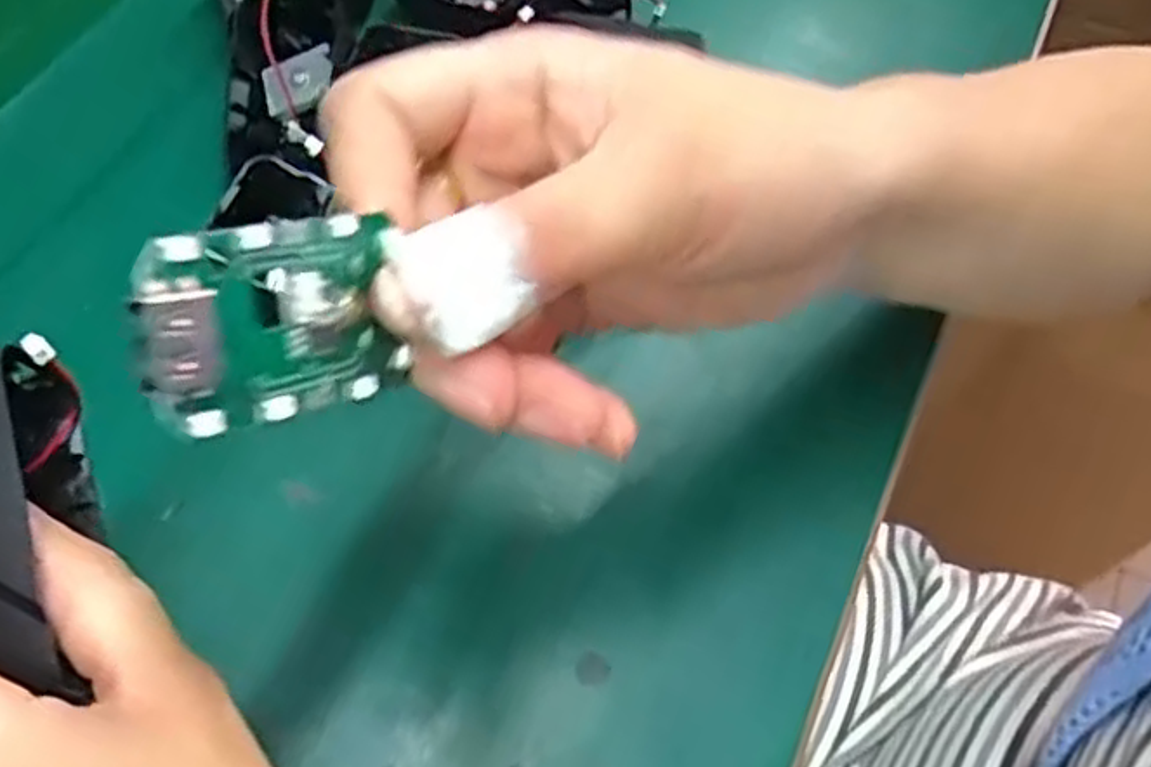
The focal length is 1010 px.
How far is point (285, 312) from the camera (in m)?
0.156
